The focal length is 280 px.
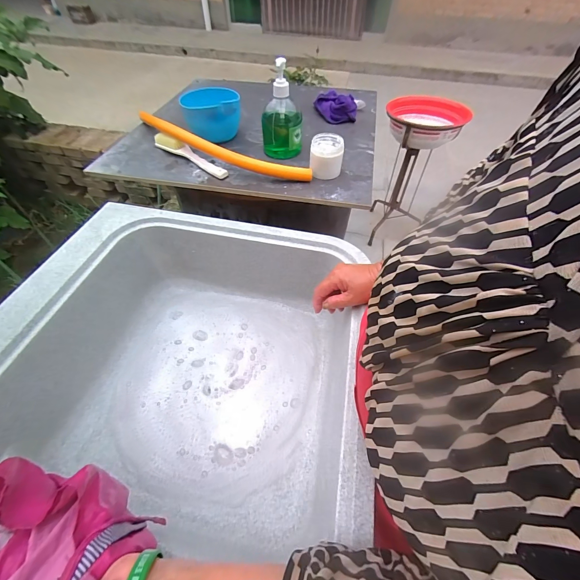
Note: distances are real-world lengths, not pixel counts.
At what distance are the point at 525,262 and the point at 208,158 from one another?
61.8cm

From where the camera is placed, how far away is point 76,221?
1719 mm

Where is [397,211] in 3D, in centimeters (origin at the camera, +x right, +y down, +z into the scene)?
(67.7, -49.8, 176.9)

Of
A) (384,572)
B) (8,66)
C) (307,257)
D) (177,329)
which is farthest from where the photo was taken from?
(8,66)

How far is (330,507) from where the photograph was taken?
1.271ft

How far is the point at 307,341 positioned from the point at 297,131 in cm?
44.5

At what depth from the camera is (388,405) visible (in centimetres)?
20.0

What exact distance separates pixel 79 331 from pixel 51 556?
1.109 ft

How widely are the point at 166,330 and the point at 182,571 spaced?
0.455 metres

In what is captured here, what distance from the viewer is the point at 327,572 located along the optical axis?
215 mm

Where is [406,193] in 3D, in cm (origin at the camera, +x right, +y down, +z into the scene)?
(71.3, -59.0, 170.6)

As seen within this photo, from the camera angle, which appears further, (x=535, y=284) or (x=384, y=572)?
(x=384, y=572)

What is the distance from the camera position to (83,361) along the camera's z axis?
0.493 metres

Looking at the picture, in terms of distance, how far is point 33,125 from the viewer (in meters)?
1.724

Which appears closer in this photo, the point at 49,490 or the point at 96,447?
the point at 49,490

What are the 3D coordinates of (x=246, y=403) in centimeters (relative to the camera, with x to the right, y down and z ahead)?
(-8.1, 20.9, 51.7)

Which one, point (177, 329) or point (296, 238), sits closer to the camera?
point (296, 238)

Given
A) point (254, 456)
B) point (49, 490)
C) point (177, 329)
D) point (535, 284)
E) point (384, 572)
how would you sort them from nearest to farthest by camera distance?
point (535, 284) → point (384, 572) → point (49, 490) → point (254, 456) → point (177, 329)

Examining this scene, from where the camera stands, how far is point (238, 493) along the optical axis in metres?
0.435

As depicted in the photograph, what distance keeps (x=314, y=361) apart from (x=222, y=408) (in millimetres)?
196

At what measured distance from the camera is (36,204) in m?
1.917

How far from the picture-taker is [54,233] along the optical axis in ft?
5.590

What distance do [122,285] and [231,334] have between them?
241mm
